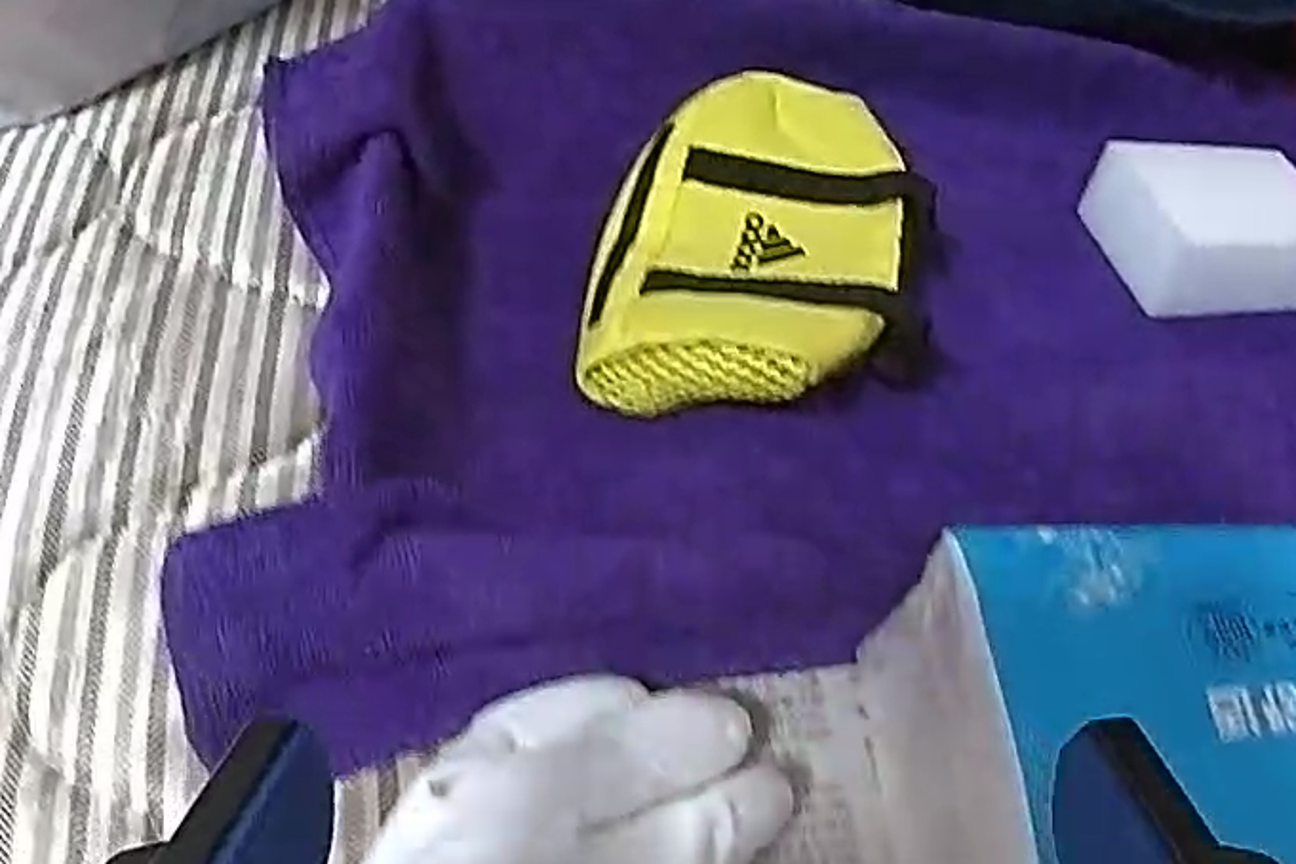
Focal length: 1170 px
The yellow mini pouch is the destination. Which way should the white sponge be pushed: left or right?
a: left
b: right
a: left
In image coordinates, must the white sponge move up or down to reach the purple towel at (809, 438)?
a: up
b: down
b: down
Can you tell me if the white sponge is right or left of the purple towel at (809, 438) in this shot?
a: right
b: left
a: right
